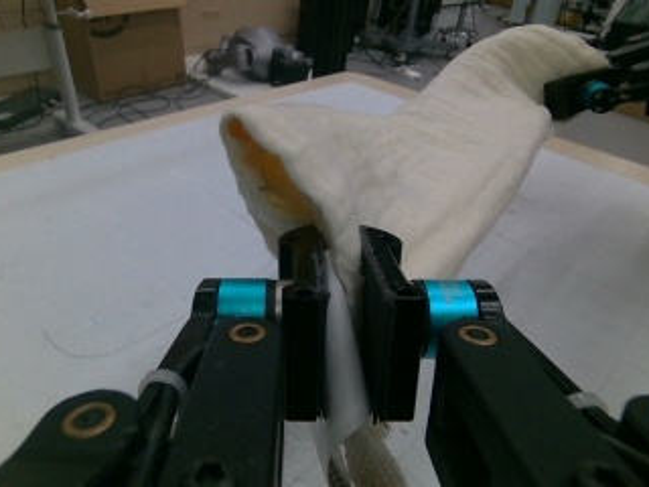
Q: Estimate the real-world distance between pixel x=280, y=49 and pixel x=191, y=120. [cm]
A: Straight-line distance, pixel x=280, y=49 to pixel x=191, y=120: 227.0 cm.
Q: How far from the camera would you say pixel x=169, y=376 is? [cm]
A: Pixel x=169, y=376 is at a depth of 6.5 cm.
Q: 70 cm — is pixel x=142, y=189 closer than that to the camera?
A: Yes.
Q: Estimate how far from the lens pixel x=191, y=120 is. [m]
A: Looking through the camera, pixel x=191, y=120 is about 0.449 m away.
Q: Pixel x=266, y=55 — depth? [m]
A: The distance from the camera to pixel x=266, y=55 is 2.441 m.
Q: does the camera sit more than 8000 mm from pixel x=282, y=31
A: No.
